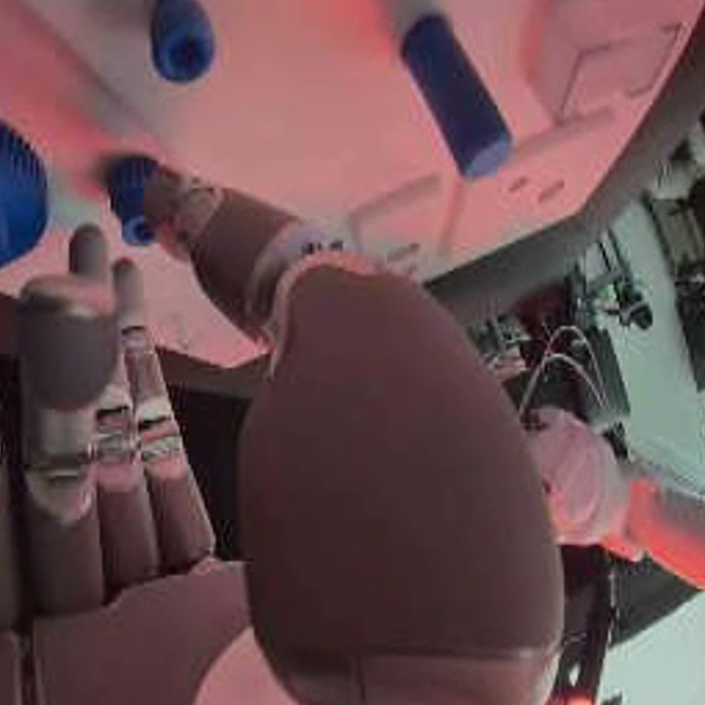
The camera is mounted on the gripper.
Question: Find a short blue peg. Give the pixel, then the depth in centimeters. Format: JSON
Answer: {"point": [178, 29], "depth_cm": 5.5}

Question: Find the longer blue pin. Give the pixel, then the depth in centimeters. Format: JSON
Answer: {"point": [454, 92], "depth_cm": 9.2}

Question: Which object lies further away from the lens, the surface at (344, 158) or the surface at (222, 117)? Format: JSON
Answer: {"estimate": "surface at (344, 158)"}

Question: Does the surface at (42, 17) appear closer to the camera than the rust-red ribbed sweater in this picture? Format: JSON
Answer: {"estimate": null}

